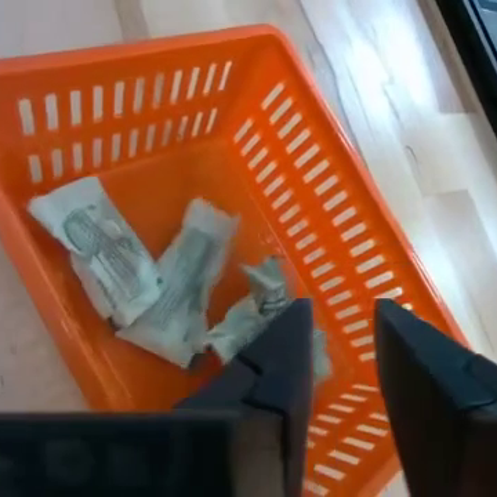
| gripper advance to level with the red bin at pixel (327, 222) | 0.079 m |
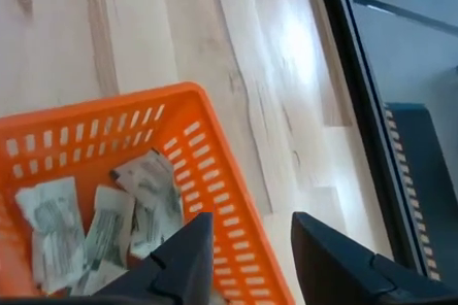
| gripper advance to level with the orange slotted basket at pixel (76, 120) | 0.049 m |
